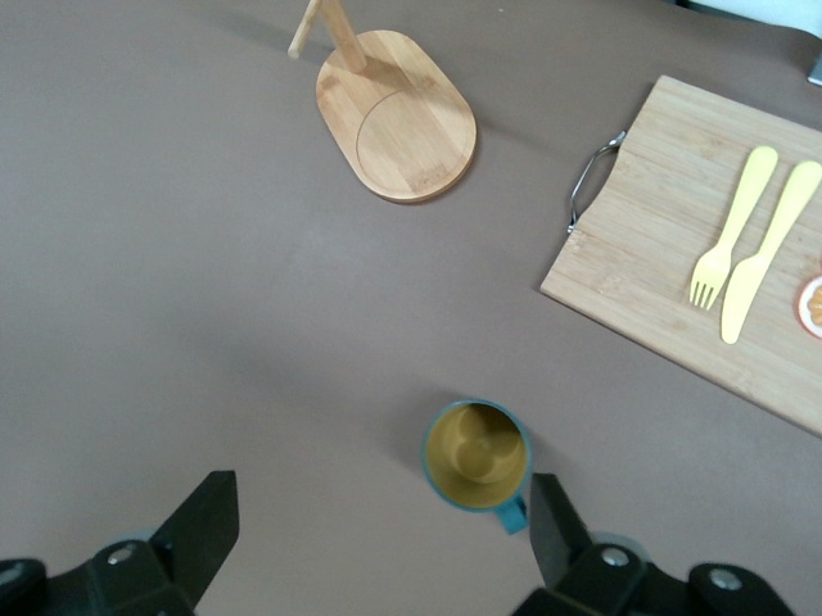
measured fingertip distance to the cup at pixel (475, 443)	301 mm
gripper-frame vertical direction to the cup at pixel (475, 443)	down
